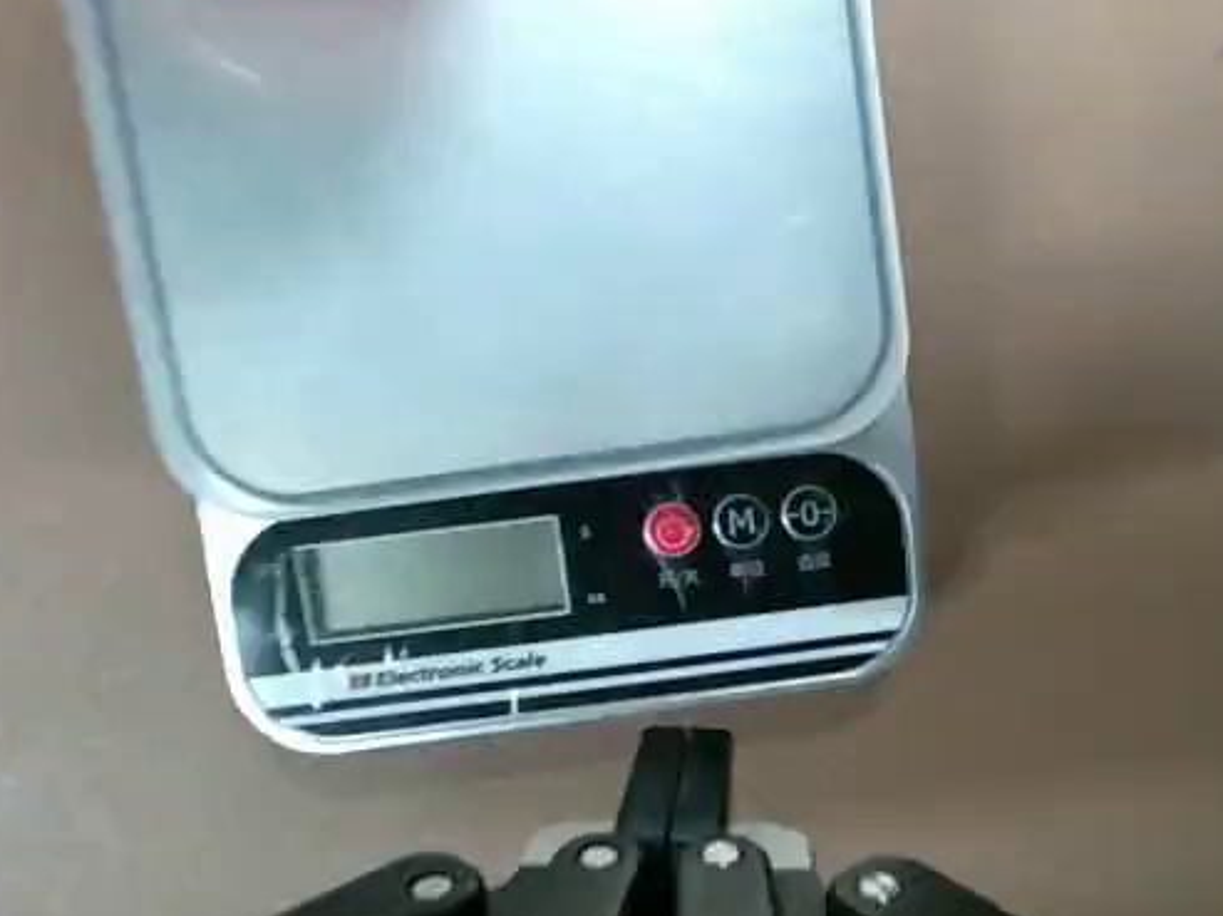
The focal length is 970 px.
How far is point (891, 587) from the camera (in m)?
0.211
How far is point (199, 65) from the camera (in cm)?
17.4
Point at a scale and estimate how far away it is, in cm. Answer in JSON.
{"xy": [502, 179], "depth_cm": 18.1}
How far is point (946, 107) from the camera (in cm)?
22.1
